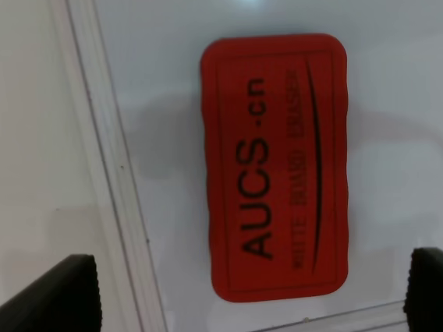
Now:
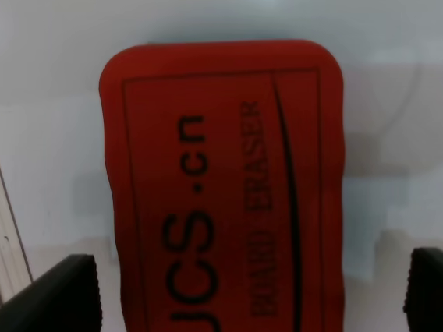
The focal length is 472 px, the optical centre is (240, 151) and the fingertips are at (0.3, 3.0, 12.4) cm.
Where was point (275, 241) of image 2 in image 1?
[305, 157]
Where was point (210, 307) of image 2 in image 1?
[264, 200]
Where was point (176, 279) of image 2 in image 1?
[244, 182]
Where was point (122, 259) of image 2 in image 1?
[210, 170]
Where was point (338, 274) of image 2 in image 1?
[344, 176]
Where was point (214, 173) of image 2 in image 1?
[268, 113]
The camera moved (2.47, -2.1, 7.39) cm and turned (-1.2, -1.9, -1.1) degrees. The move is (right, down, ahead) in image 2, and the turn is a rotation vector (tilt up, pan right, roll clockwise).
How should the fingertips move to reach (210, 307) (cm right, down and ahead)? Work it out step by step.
In image 1: (264, 200)
Lens distortion: small
Corrected for the turn = (264, 200) rotated by (1.2, 1.9, 1.1) degrees = (279, 191)
Shift in y = 191 − 307 = -116 px
Pixels from centre = 191 − 151 = 40 px
Depth = (focal length × move down − pixels from centre × move ahead) ÷ shift = (472 × (-2.1) − 40 × 7.39) ÷ (-116) = (-991.2 − 295.6) ÷ (-116) = -1286.8 ÷ (-116) = 11.1 cm
Right of the camera = (x − centre x) × depth ÷ focal length = (210 − 240) × 11.1 ÷ 472 = -0.7 cm
Down from the camera = (y − centre y) × depth ÷ focal length = (307 − 151) × 11.1 ÷ 472 = 3.7 cm
From the fingertips = (right, down, depth) − fingertips = (-0.7, 3.7, 11.1) − (0.3, 3.0, 12.4) = (-1.0, 0.7, -1.3) cm
Between the fingers? yes
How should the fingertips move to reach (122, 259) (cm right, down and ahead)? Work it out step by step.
In image 1: (210, 170)
Lens distortion: small
Corrected for the turn = (210, 170) rotated by (1.2, 1.9, 1.1) degrees = (225, 160)
Shift in x = 225 − 122 = 103 px
Pixels from centre = 225 − 240 = -15 px
Depth = (focal length × move right − pixels from centre × move ahead) ÷ shift = (472 × 2.47 − (-15) × 7.39) ÷ 103 = (1165.84 − (-110.85)) ÷ 103 = 1276.69 ÷ 103 = 12.4 cm
Right of the camera = (x − centre x) × depth ÷ focal length = (122 − 240) × 12.4 ÷ 472 = -3.1 cm
Down from the camera = (y − centre y) × depth ÷ focal length = (259 − 151) × 12.4 ÷ 472 = 2.8 cm
From the fingertips = (right, down, depth) − fingertips = (-3.1, 2.8, 12.4) − (0.3, 3.0, 12.4) = (-3.4, -0.2, 0.0) cm
Between the fingers? maybe
